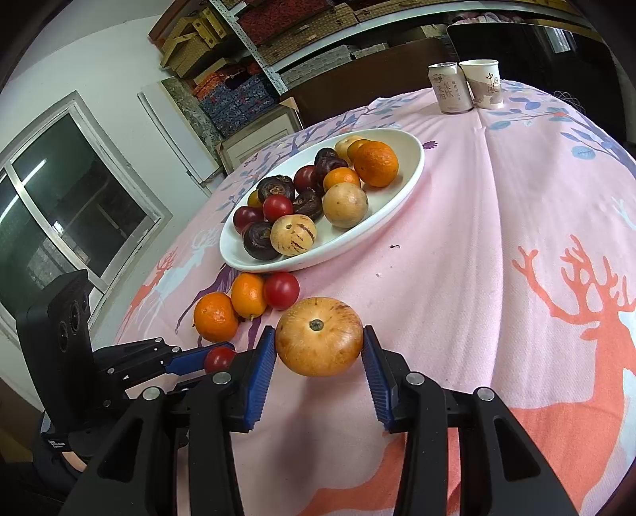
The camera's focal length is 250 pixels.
Can you tell how far the spot at 412,327 is from the camera?
Roughly 13.4 centimeters.
Can you tell how far the spot at 254,143 is from the camera?
Roughly 129.6 centimeters.
Can you tell how far the spot at 237,166 is from the camera?
Roughly 143.8 centimeters.
Can you tell how far the spot at 429,400 is from the camera?
Roughly 6.5 centimeters.
Can you tell how far the spot at 497,220 is from the camera?
Roughly 14.6 centimeters.
Can you tell how far the spot at 276,379 is from the camera?
Roughly 15.8 centimeters.
